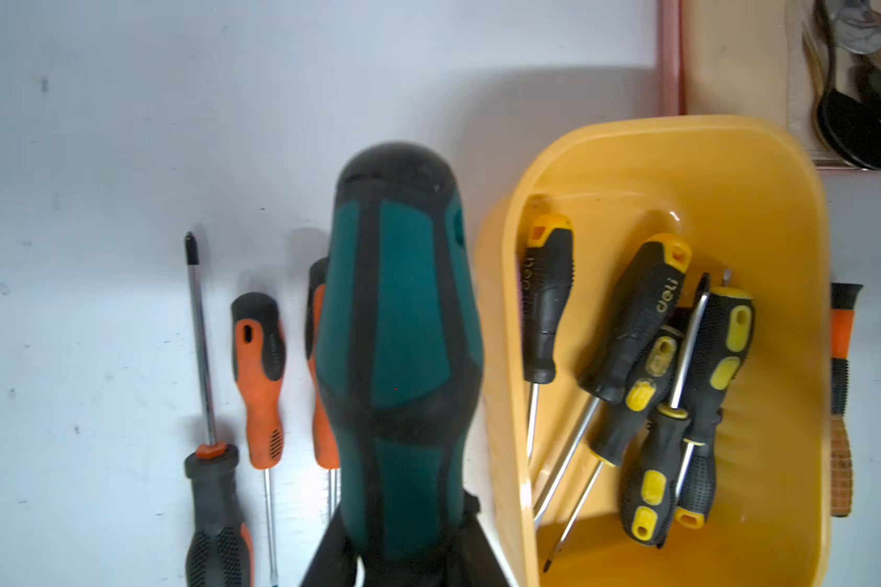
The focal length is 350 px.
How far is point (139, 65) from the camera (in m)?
0.171
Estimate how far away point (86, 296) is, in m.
0.173
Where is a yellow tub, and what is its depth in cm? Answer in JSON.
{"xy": [717, 179], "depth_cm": 18.7}
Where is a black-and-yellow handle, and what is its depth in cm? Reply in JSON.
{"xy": [723, 341], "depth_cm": 18.6}
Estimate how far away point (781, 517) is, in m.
0.188
